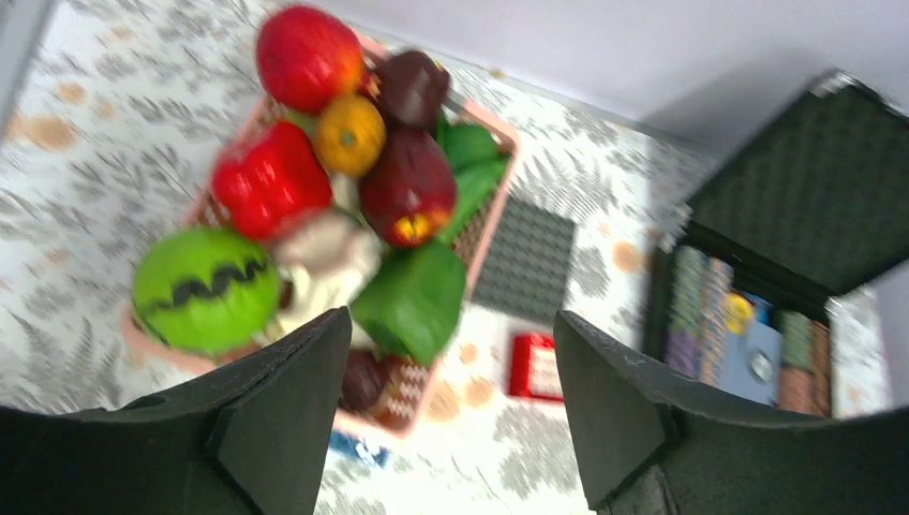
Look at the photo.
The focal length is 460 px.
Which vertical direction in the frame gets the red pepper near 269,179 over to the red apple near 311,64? up
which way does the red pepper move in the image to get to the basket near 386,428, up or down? down
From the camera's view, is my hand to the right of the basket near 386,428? Yes
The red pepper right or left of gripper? left
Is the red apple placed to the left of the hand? Yes
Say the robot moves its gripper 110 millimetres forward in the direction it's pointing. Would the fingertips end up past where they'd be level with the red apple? No
